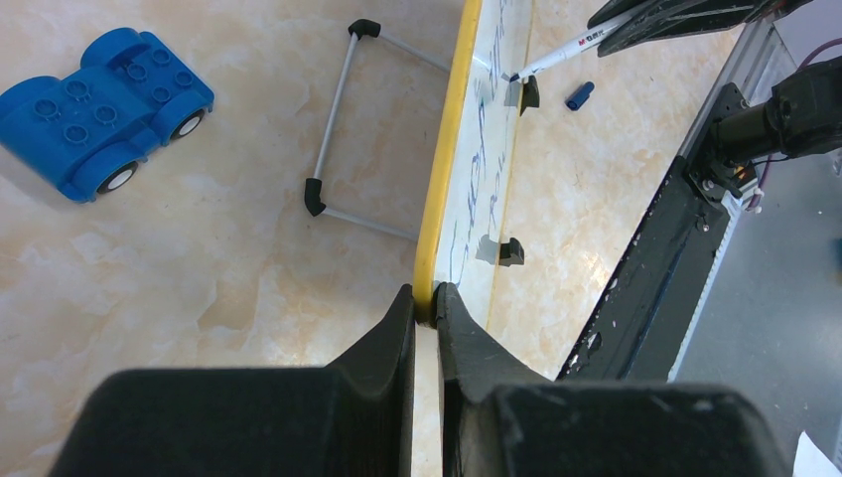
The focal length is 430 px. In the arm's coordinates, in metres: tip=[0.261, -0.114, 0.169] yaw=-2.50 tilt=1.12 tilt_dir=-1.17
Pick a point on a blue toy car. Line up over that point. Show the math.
Blue toy car: at (85, 123)
Where the gripper would land: (324, 307)
Offset right in the picture ≈ -0.132 m
Offset up in the picture ≈ 0.085 m
Picture right, in the arm's axes = (cos(yaw), sin(yaw)) = (cos(-2.50), sin(-2.50)) = (-0.801, -0.598)
Picture up, in the arm's axes = (-sin(yaw), cos(yaw)) = (0.598, -0.801)
Move = offset right × picture right + offset up × picture up = -0.132 × (-0.801, -0.598) + 0.085 × (0.598, -0.801) = (0.157, 0.011) m
Target = tip + move = (0.261, -0.114) + (0.157, 0.011) = (0.418, -0.103) m
Length of the move = √(0.157² + 0.011²) = 0.157 m
Lined up before the move (within 0.02 m)? 0.157 ≥ 0.02, so no
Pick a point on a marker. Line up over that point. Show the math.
Marker: at (595, 35)
Where the gripper would land: (324, 307)
Offset right in the picture ≈ 0.121 m
Offset up in the picture ≈ 0.158 m
Picture right, in the arm's axes = (cos(yaw), sin(yaw)) = (cos(-2.50), sin(-2.50)) = (-0.801, -0.598)
Picture up, in the arm's axes = (-sin(yaw), cos(yaw)) = (0.598, -0.801)
Move = offset right × picture right + offset up × picture up = 0.121 × (-0.801, -0.598) + 0.158 × (0.598, -0.801) = (-0.002, -0.199) m
Target = tip + move = (0.261, -0.114) + (-0.002, -0.199) = (0.259, -0.313) m
Length of the move = √((-0.002)² + (-0.199)²) = 0.199 m
Lined up before the move (within 0.02 m)? 0.199 ≥ 0.02, so no
